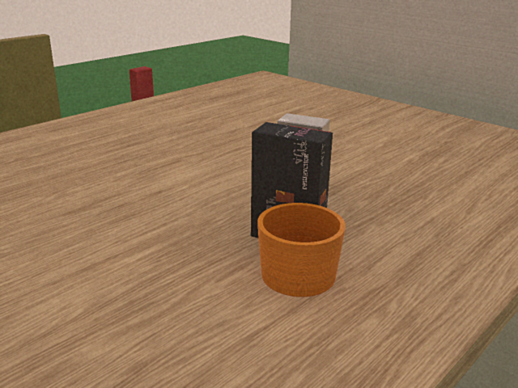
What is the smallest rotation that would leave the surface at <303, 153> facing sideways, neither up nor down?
approximately 0 deg
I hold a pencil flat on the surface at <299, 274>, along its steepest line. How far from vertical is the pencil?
approximately 5 deg
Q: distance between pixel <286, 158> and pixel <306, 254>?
approximately 9.3 cm
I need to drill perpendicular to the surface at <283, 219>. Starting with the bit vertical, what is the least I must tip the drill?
approximately 86 deg
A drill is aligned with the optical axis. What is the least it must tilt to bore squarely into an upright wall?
approximately 26 deg
